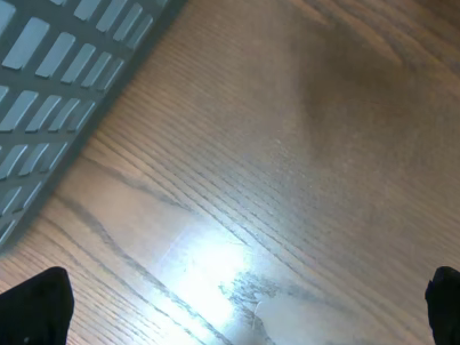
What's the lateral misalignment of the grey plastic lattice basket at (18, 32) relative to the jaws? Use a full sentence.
To line the gripper up with the grey plastic lattice basket at (18, 32), it needs to move 99 millimeters left.

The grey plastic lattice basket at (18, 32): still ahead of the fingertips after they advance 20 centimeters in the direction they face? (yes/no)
no

